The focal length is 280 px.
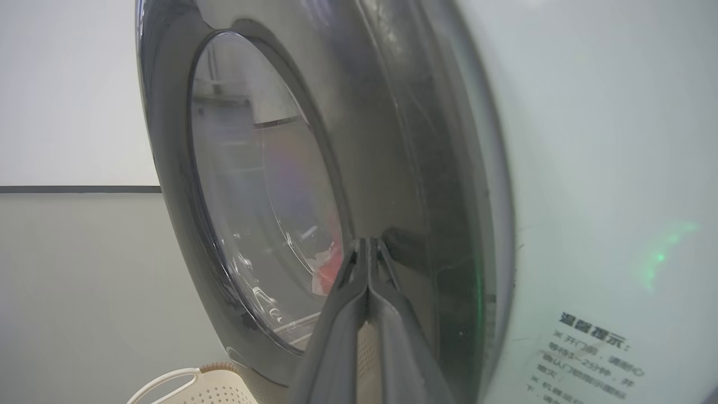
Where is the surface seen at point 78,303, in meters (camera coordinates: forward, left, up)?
(0.749, 0.795, -0.286)

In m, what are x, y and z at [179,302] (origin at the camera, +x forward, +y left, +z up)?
(0.772, 0.505, -0.285)

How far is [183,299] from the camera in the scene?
30.74 inches

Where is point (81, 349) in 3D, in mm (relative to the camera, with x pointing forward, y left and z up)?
(613, 650, -345)

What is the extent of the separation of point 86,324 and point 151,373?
0.966 ft

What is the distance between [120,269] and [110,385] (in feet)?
1.596

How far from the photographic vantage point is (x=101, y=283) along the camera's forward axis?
2.728 feet

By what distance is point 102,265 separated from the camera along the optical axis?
2.946 ft

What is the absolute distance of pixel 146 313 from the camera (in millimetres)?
727

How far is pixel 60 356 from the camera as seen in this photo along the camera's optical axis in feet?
1.942

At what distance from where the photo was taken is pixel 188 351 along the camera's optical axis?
2.059ft

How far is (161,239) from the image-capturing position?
1.079 metres

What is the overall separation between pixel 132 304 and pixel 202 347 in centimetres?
31.1

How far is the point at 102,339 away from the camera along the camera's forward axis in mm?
641

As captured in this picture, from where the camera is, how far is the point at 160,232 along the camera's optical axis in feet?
3.712
